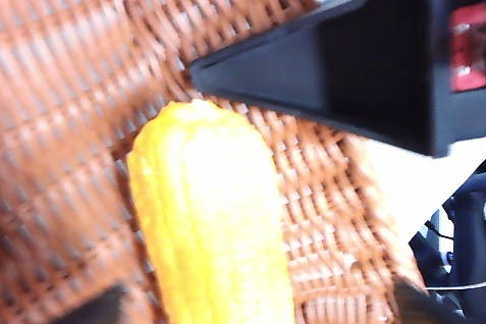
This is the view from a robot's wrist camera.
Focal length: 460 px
How far should the end effector advance along its axis to be level with the corn at pixel (204, 176)? A rough figure will do. 4 centimetres
L/R offset to the corn at pixel (204, 176) from the tips? A rough figure will do. 2 centimetres to the left
How much up or down, in end-effector terms, separates the jaws' aim from the corn at pixel (204, 176)? A rough figure will do. 2 centimetres up
